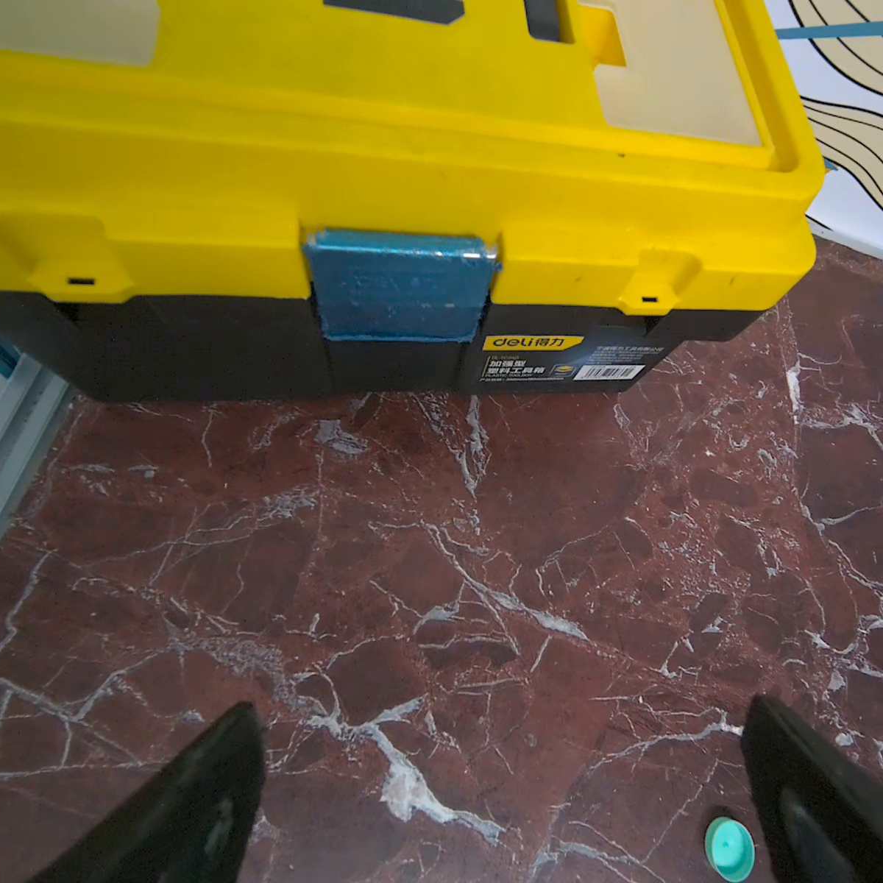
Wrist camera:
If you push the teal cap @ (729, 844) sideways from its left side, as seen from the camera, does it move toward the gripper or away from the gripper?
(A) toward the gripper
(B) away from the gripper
B

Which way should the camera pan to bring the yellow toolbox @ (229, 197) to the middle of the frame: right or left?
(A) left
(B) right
A

